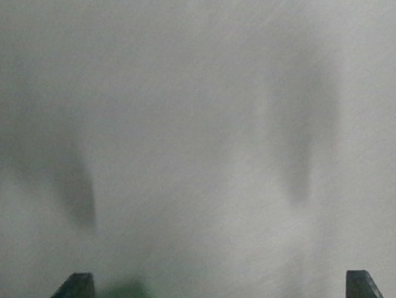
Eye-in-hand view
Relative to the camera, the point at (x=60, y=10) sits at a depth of 17 centimeters.
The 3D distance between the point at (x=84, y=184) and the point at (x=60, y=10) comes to 7 centimeters.
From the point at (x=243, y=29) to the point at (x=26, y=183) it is 11 centimeters.
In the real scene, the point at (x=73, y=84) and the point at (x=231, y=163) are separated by 7 centimeters, point to point.
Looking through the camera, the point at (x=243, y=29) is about 17 centimeters away.
